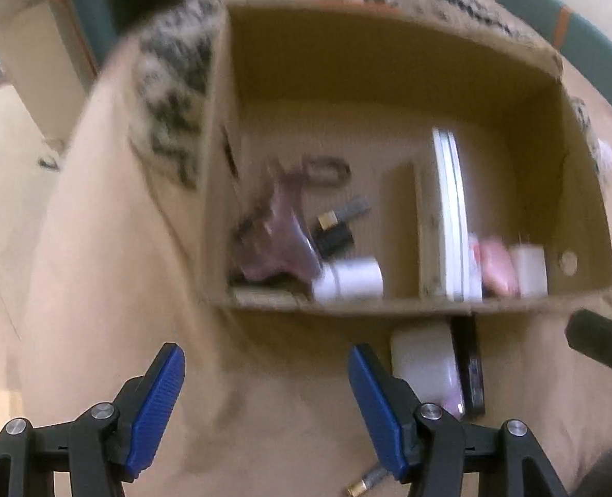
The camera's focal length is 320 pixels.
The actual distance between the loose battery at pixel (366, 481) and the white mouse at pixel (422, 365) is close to 8 centimetres.
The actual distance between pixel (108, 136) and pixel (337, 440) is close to 34 centimetres.
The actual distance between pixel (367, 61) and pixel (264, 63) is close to 8 centimetres.
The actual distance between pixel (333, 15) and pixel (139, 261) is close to 22 centimetres.
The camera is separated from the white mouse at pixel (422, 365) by 18 centimetres.
